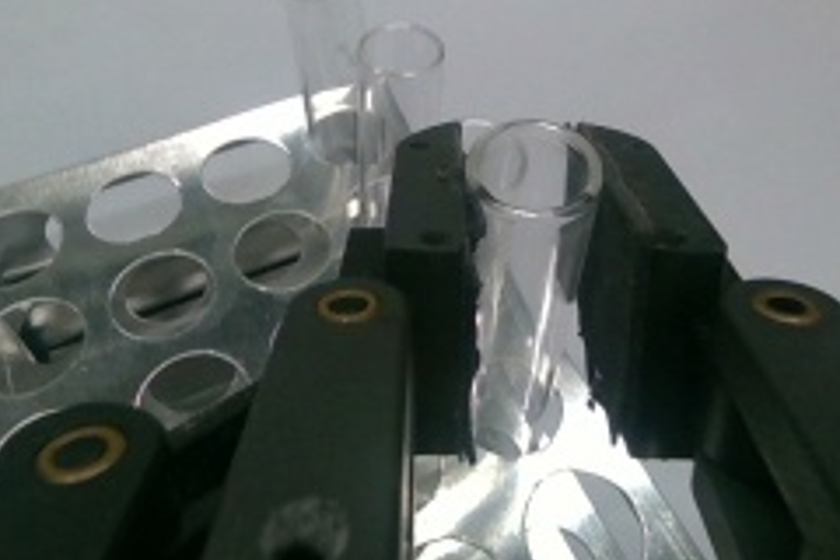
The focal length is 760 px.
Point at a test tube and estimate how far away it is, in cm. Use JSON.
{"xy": [530, 162], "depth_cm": 10.3}
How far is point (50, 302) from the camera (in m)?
0.138
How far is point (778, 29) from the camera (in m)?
0.322
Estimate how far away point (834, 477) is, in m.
0.055
